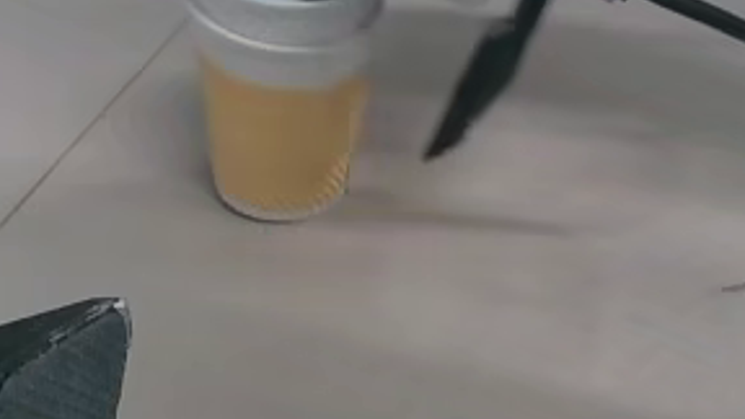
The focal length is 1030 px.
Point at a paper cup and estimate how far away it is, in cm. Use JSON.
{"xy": [280, 58], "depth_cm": 32.8}
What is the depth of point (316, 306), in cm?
35.1
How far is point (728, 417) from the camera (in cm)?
30.8
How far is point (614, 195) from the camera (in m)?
0.391
